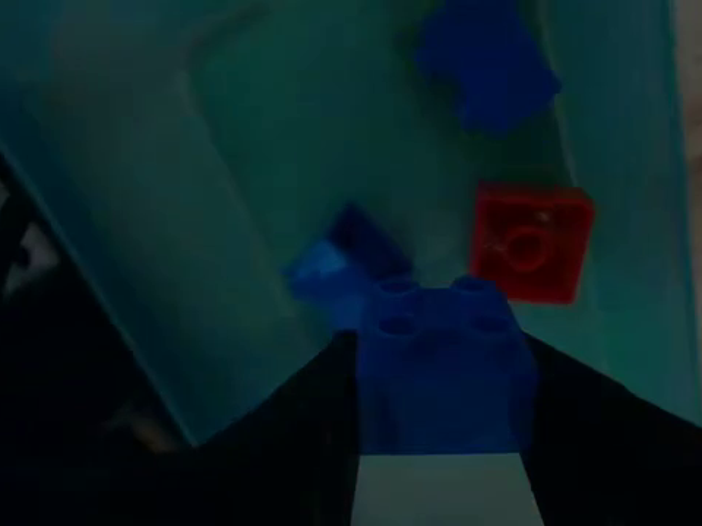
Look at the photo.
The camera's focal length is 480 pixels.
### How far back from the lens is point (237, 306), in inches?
7.6 inches.

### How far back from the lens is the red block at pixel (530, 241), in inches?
5.4 inches.

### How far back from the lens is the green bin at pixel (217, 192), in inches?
6.8 inches.

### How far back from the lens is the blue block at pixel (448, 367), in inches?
3.1 inches.

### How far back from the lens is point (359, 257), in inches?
5.8 inches.

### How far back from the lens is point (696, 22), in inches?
4.9 inches.

